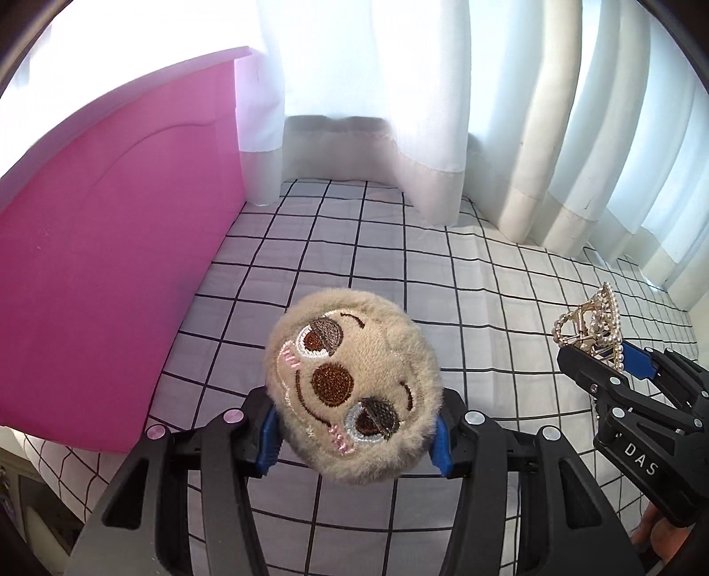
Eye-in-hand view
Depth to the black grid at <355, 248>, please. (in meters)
Roughly 0.25 m from the viewpoint.
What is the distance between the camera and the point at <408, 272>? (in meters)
The camera is 0.23 m from the point at <408, 272>.
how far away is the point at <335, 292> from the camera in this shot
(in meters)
Roughly 0.10 m from the viewpoint.
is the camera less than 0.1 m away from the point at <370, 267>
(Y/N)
N.
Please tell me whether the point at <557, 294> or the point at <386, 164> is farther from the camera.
The point at <386, 164> is the more distant one.
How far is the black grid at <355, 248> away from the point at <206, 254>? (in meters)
Looks like 0.14 m.
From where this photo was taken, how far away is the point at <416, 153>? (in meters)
Estimated at 0.23 m.
